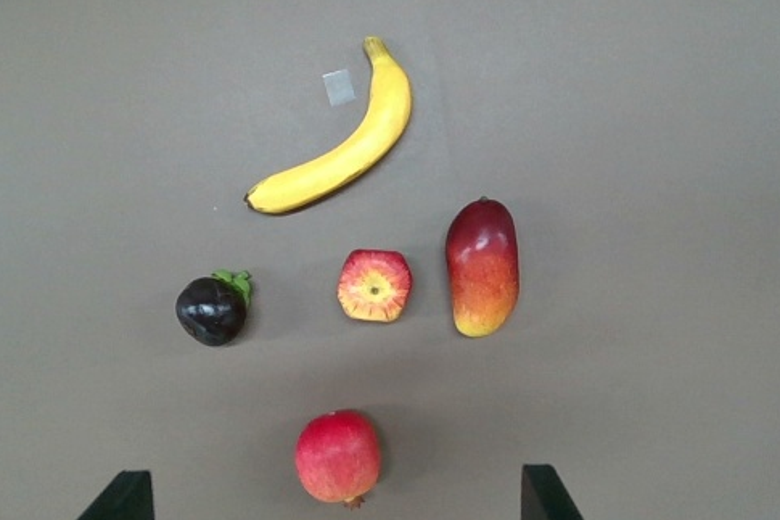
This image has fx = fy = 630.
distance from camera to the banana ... 56 centimeters.
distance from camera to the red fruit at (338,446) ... 53 centimeters.
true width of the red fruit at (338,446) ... 7 centimeters.
